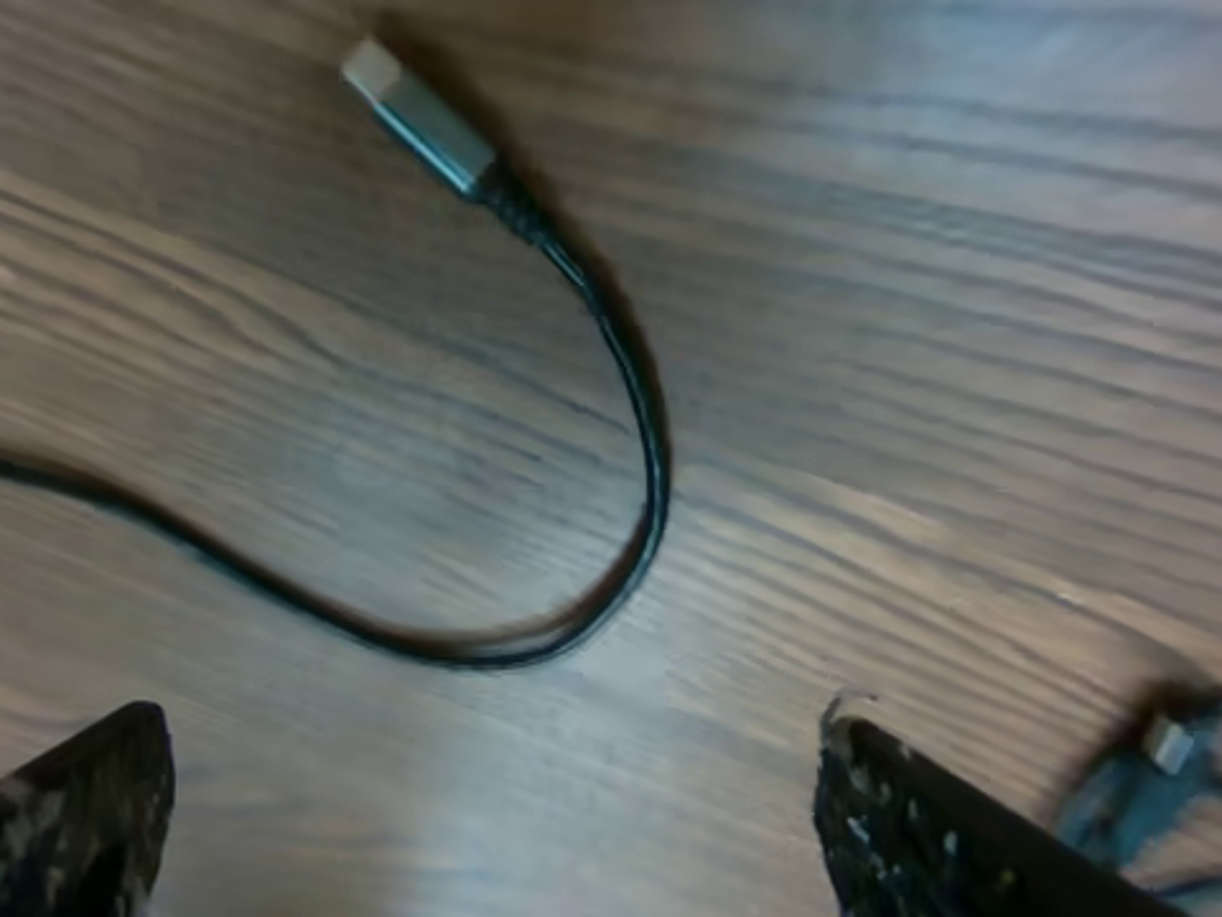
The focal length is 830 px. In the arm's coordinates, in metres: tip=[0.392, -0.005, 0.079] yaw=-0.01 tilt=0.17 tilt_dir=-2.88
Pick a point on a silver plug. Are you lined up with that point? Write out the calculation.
Silver plug: at (418, 118)
Where the gripper would land: (571, 426)
Gap right in the picture ≈ -0.028 m
Gap up in the picture ≈ 0.059 m
Picture right, in the arm's axes = (cos(yaw), sin(yaw)) = (cos(-0.01), sin(-0.01)) = (1.000, -0.010)
Picture up, in the arm's axes = (-sin(yaw), cos(yaw)) = (0.010, 1.000)
Move = gap right * picture right + gap up * picture up = -0.028 * (1.000, -0.010) + 0.059 * (0.010, 1.000) = (-0.027, 0.059) m
New position = tip + move = (0.392, -0.005) + (-0.027, 0.059) = (0.365, 0.054) m
Distance to move = sqrt((-0.027)^2 + 0.059^2) = 0.065 m
Lined up (within 0.02 m)? 0.065 >= 0.02, so no
